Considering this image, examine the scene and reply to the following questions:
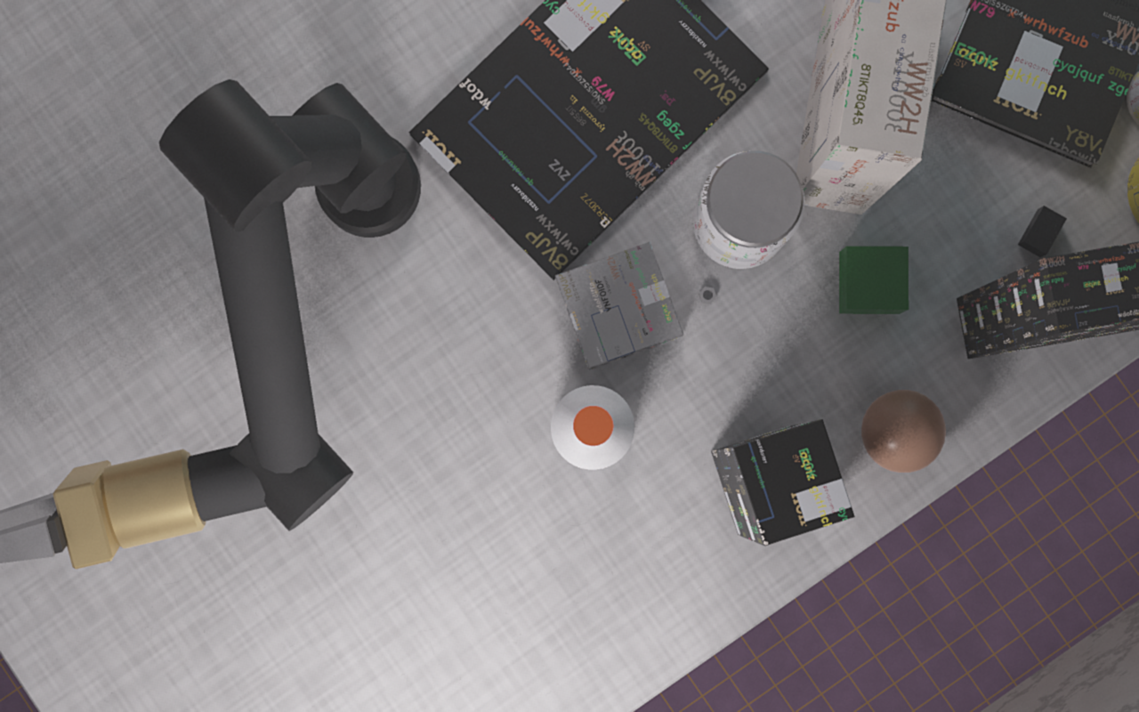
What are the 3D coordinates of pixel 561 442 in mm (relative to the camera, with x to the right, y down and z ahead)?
(-6, 66, 1337)

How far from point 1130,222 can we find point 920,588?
0.797m

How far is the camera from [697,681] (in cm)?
214.1

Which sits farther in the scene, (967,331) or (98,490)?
(967,331)

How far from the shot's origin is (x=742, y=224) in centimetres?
132.7

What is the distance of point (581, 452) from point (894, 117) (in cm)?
34.2

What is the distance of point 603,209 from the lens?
1448 millimetres

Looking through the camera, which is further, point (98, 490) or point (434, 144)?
point (434, 144)

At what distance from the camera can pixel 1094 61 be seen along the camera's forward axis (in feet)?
4.745

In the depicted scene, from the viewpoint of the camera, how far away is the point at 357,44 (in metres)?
1.469

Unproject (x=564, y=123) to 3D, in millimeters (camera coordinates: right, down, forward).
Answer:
(-4, -192, 1453)

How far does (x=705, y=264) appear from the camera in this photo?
145.5 cm

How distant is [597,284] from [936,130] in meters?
0.312

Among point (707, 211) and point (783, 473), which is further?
point (707, 211)

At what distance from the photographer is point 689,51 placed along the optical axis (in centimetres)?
145.6

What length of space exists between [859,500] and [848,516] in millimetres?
216

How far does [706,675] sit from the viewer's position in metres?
2.142
